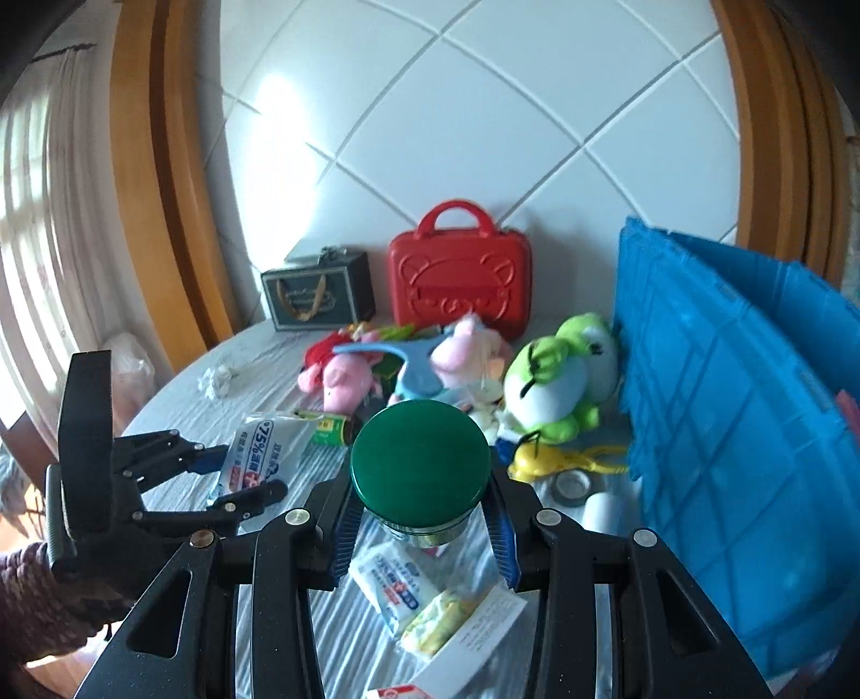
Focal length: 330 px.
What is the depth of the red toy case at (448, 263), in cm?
66.4
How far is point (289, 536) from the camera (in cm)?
6.4
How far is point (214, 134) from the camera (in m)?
0.681
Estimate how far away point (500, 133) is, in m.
0.595
